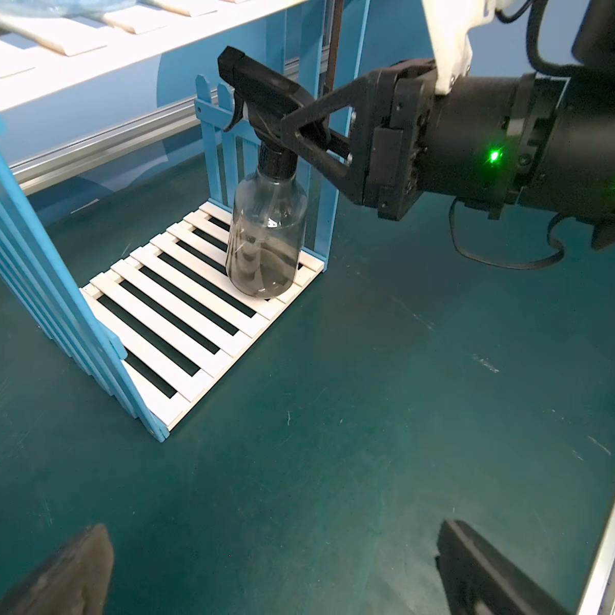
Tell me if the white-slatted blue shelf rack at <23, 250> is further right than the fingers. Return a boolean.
false

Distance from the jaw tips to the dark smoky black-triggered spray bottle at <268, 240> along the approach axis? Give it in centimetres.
26.8 cm

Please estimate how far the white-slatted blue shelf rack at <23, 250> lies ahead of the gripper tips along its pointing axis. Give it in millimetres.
108 mm

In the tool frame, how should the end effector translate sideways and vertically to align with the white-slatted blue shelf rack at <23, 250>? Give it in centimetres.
left: 12.7 cm and up: 4.2 cm

